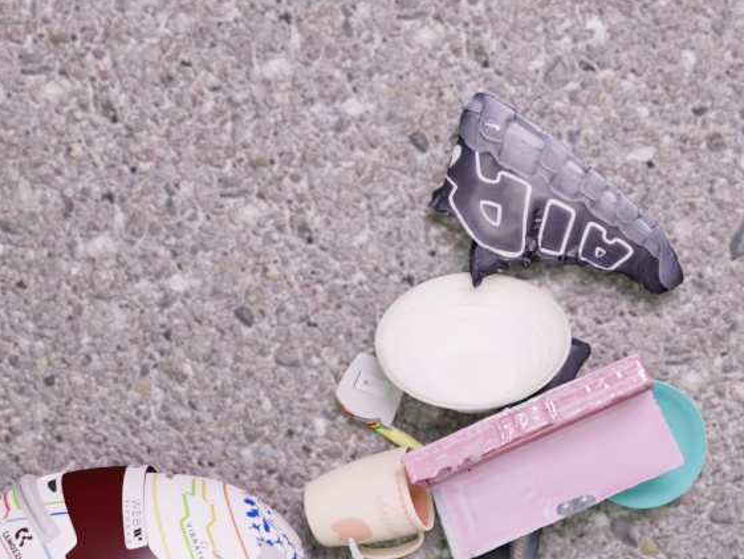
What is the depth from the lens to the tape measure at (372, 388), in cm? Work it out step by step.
Edges: (342, 374), (400, 403)
Physical size across the view ≈ 6.1 cm
Size in pixels = √((400 - 342)² + (403 - 374)²) = 65 px
Focal length ≈ 1220 px
Distance = focal length · physical size / size in pixels = 1220 · 6.1 / 65 = 114.5 cm
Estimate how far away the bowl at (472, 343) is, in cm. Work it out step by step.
Edges: (373, 342), (571, 342)
Physical size across the view ≈ 18.1 cm
Size in pixels = 571 - 373 = 198 px
Distance = focal length · physical size / size in pixels = 1220 · 18.1 / 198 = 111.5 cm
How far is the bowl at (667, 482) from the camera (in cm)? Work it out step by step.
Edges: (680, 389), (633, 509)
Physical size across the view ≈ 12.2 cm
Size in pixels = √((680 - 633)² + (509 - 389)²) = 129 px
Distance = focal length · physical size / size in pixels = 1220 · 12.2 / 129 = 115.4 cm
